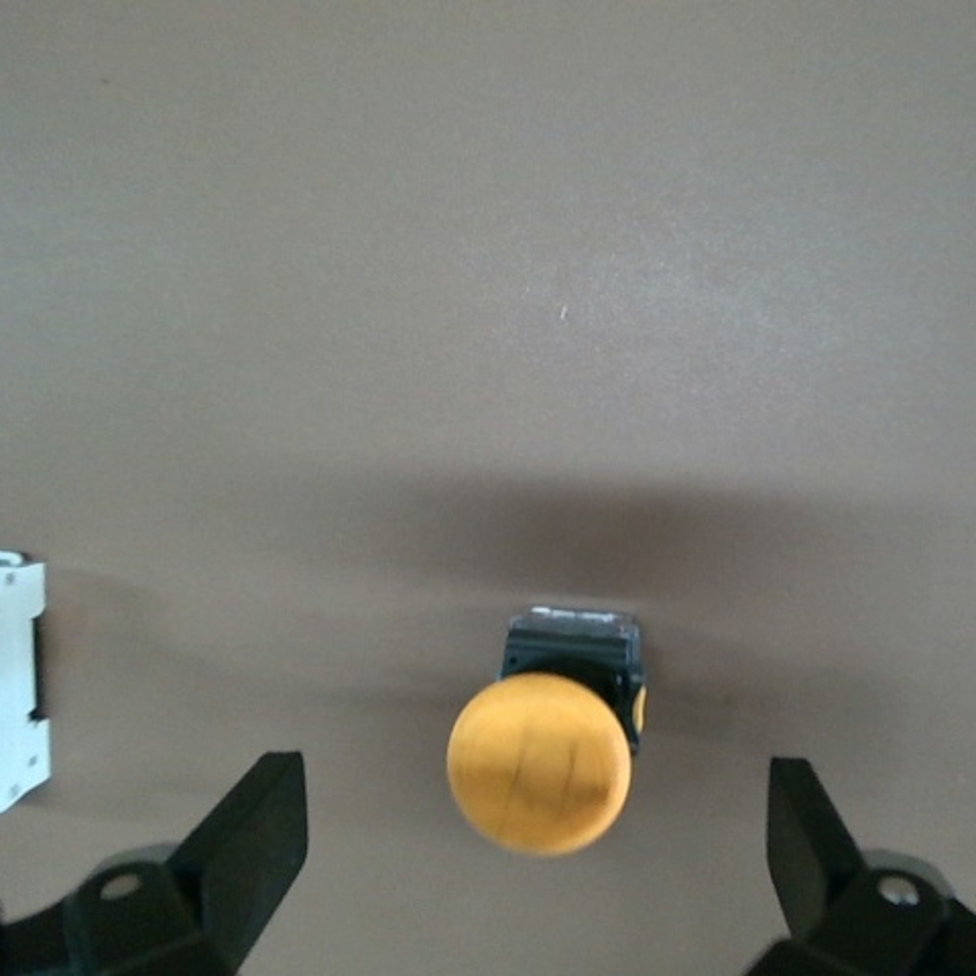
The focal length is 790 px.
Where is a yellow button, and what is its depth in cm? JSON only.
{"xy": [539, 763], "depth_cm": 16.5}
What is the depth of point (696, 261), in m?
0.23
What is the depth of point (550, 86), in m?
0.22
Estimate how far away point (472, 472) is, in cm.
23.8
